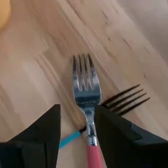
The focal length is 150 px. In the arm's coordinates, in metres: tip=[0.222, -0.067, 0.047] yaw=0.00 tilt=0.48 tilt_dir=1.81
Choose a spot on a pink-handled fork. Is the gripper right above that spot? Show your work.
Pink-handled fork: at (87, 100)
Where the gripper would land: (81, 106)
Error right in the picture ≈ 0.007 m
Error up in the picture ≈ 0.007 m
Picture right, in the arm's axes = (cos(yaw), sin(yaw)) = (cos(0.00), sin(0.00)) = (1.000, 0.000)
Picture up, in the arm's axes = (-sin(yaw), cos(yaw)) = (0.000, 1.000)
Move = error right · picture right + error up · picture up = 0.007 · (1.000, 0.000) + 0.007 · (0.000, 1.000) = (0.007, 0.007) m
Target = tip + move = (0.222, -0.067) + (0.007, 0.007) = (0.229, -0.060) m
Distance to move = √(0.007² + 0.007²) = 0.010 m
Lined up (within 0.02 m)? 0.010 < 0.02, so yes
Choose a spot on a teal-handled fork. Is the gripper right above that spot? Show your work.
Teal-handled fork: at (118, 107)
Where the gripper would land: (81, 106)
Error right in the picture ≈ 0.039 m
Error up in the picture ≈ 0.000 m
Picture right, in the arm's axes = (cos(yaw), sin(yaw)) = (cos(0.00), sin(0.00)) = (1.000, 0.000)
Picture up, in the arm's axes = (-sin(yaw), cos(yaw)) = (0.000, 1.000)
Move = error right · picture right + error up · picture up = 0.039 · (1.000, 0.000) + 0.000 · (0.000, 1.000) = (0.039, 0.000) m
Target = tip + move = (0.222, -0.067) + (0.039, 0.000) = (0.261, -0.067) m
Distance to move = √(0.039² + 0.000²) = 0.039 m
Lined up (within 0.02 m)? 0.039 ≥ 0.02, so no
